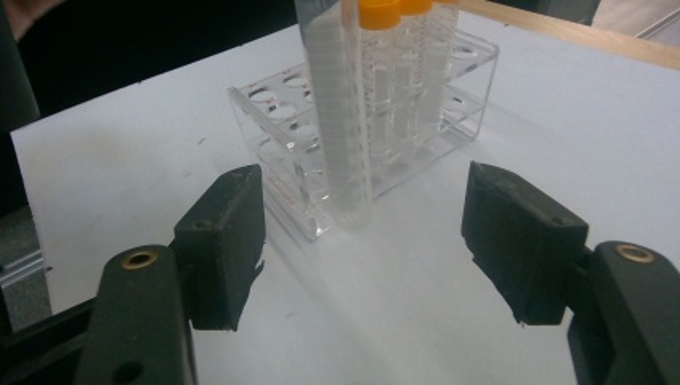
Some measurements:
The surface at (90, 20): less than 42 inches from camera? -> yes
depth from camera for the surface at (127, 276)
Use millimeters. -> 63 millimeters
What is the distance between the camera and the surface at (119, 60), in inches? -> 19.9 inches
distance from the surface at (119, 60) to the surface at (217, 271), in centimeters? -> 56.5 centimeters
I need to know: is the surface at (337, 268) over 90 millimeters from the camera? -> yes
